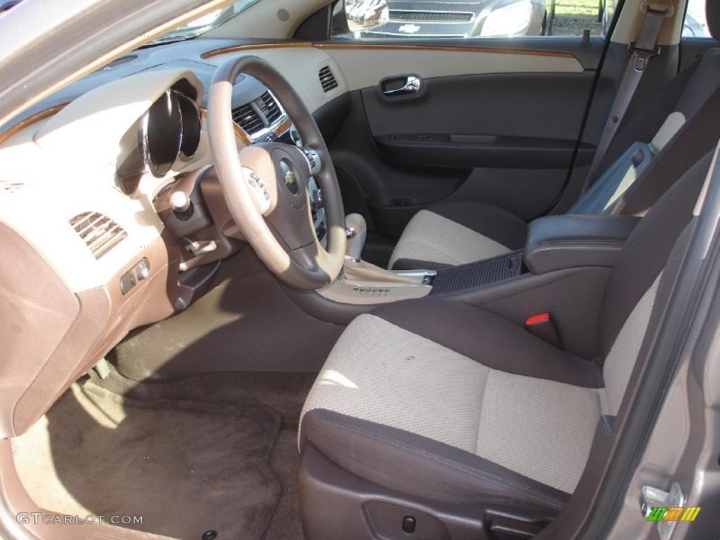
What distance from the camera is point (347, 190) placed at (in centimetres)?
288

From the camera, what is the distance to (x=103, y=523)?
1.64 meters

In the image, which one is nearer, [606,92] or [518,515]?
[518,515]

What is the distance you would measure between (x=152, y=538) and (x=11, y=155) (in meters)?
0.81

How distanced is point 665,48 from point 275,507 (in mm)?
1822

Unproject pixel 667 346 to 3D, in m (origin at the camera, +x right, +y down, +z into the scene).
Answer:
(0.39, 0.10, 0.90)

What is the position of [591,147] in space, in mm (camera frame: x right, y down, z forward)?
(836, -443, 2586)

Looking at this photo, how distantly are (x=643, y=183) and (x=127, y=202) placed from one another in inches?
47.4

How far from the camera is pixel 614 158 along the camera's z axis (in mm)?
2270

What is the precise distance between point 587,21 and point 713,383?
2.09 metres

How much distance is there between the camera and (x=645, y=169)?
1784mm

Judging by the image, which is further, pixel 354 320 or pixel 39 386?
pixel 354 320

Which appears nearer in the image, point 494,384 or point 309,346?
point 494,384

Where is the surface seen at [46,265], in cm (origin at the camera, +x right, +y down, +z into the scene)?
(-54, -1, 124)

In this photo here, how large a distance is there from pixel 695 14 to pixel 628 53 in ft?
0.76

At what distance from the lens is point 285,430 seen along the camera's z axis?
2.06 m

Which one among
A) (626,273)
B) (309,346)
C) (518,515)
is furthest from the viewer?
(309,346)

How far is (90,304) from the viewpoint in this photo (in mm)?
1319

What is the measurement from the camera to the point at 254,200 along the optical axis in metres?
1.45

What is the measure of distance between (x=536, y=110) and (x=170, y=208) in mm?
1591

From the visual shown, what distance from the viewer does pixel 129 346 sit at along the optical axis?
2051 mm

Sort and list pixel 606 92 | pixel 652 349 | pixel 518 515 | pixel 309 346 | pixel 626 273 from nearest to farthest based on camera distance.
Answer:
pixel 652 349 → pixel 518 515 → pixel 626 273 → pixel 309 346 → pixel 606 92

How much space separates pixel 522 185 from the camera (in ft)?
8.83
